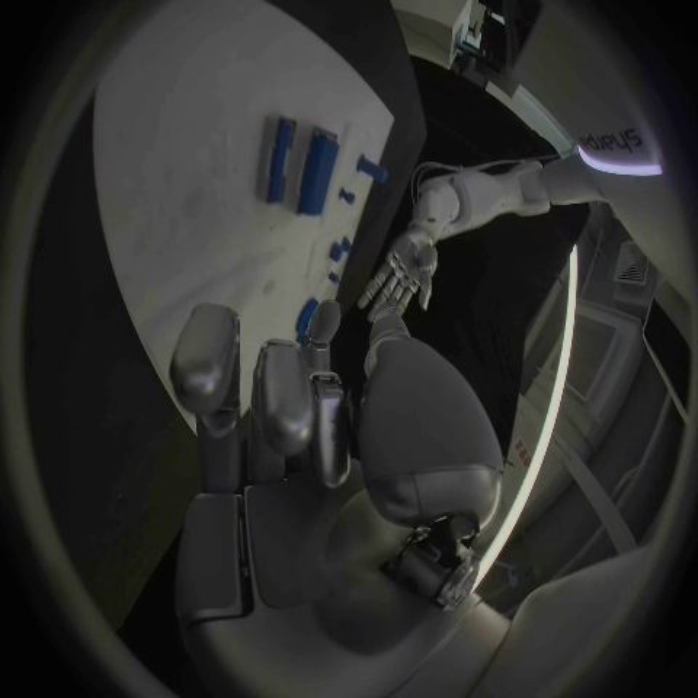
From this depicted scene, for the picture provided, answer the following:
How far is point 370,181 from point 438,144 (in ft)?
3.206

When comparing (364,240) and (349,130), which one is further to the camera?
(364,240)

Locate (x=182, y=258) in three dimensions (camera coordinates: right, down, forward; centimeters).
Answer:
(-10.8, -4.8, 9.8)

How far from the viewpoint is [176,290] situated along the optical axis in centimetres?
10.3

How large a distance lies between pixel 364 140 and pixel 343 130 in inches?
2.47

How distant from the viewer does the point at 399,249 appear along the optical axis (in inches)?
14.39

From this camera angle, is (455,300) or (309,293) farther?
(455,300)

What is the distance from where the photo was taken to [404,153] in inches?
15.73

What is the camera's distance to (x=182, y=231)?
0.089m

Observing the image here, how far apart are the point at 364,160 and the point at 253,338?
25.0 cm

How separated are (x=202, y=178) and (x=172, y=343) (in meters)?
0.101

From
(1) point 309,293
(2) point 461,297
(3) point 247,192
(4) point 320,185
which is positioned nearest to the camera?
(3) point 247,192

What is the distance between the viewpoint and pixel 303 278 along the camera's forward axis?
0.926 ft

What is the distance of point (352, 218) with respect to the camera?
0.332 metres

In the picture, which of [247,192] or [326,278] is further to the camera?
[326,278]

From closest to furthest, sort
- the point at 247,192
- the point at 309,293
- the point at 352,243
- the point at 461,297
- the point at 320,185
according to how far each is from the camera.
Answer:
the point at 247,192
the point at 320,185
the point at 309,293
the point at 352,243
the point at 461,297

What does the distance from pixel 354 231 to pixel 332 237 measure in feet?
0.345

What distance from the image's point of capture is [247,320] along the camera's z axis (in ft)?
0.673

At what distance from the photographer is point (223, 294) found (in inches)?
5.95

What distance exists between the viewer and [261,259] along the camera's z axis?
0.176 m

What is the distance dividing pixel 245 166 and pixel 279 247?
0.092 m

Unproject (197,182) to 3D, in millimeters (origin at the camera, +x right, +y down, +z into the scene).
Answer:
(-89, -80, 81)

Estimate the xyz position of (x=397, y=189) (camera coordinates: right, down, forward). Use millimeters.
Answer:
(167, -396, 518)
